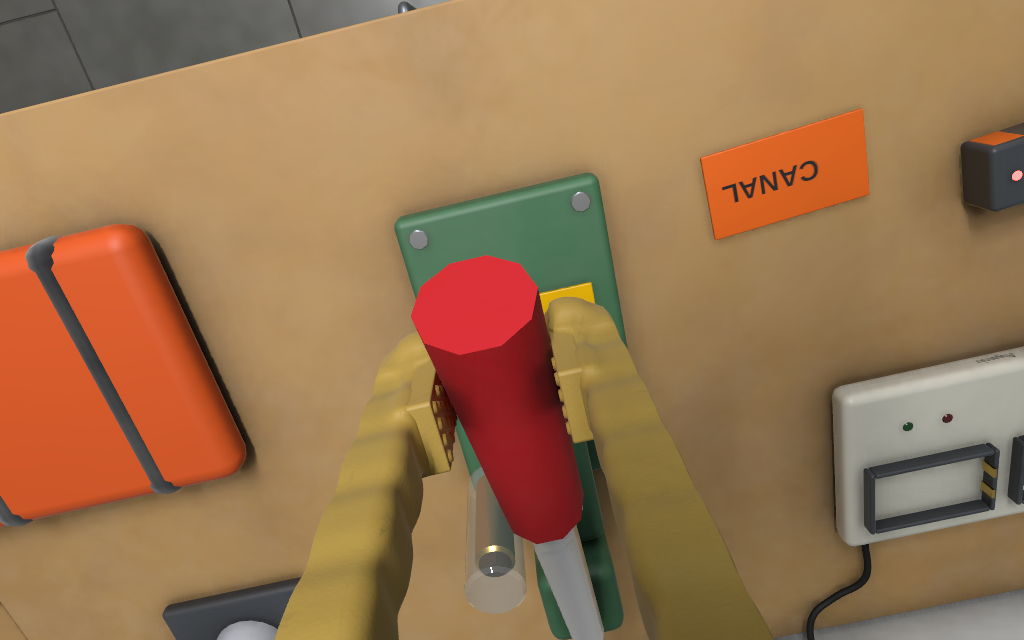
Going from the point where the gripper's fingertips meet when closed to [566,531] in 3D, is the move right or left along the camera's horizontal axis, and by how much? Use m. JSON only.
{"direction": "right", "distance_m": 0.021}

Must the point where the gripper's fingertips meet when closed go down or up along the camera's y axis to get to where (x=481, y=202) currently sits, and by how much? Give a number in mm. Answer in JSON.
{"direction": "up", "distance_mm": 88}

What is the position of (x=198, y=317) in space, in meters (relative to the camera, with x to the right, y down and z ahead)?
(-0.226, -0.002, 0.459)

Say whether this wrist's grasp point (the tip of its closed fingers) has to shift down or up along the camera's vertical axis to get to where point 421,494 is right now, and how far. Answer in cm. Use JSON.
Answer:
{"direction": "down", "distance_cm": 2.4}

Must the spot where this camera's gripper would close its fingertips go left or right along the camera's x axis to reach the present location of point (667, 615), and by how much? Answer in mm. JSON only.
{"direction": "right", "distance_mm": 21}

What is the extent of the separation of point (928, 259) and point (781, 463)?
0.194 m

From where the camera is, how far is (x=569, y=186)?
0.415 metres

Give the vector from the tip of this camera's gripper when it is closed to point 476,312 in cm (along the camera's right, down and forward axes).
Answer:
(-0.4, -1.3, -3.9)

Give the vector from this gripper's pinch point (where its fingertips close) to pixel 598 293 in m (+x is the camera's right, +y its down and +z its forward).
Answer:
(0.063, -0.030, 0.271)

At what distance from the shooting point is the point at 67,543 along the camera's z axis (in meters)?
0.531

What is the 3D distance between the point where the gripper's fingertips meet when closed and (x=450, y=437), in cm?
3.2

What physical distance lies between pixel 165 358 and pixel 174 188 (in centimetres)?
11.5

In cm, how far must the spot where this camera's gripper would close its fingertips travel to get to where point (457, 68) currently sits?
28.8

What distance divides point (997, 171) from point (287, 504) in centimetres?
56.9

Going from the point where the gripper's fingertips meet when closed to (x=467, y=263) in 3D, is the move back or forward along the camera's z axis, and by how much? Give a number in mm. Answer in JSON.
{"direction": "back", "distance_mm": 29}

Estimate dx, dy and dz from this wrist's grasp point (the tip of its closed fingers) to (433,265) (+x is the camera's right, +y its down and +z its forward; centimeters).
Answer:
(-5.0, -4.8, 25.8)

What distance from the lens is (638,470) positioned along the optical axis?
3.88 inches

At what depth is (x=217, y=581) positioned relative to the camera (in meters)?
0.554

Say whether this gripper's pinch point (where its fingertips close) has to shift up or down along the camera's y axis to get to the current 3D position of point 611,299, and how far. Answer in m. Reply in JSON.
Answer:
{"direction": "up", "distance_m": 0.025}

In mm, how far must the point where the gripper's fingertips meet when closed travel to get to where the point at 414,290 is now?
276
